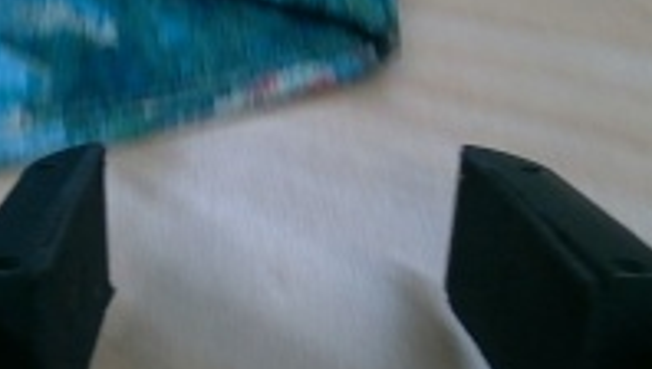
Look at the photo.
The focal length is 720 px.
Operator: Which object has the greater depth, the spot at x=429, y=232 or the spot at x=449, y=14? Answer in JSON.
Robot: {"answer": "spot at x=449, y=14"}
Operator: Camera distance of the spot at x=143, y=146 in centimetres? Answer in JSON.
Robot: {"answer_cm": 12.5}
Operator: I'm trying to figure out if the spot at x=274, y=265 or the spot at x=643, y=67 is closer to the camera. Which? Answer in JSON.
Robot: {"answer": "spot at x=274, y=265"}
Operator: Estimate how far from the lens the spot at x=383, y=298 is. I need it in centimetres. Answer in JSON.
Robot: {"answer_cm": 11.7}
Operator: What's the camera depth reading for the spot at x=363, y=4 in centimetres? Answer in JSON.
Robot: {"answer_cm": 13.4}
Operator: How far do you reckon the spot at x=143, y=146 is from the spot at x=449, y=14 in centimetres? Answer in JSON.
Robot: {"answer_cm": 6.6}
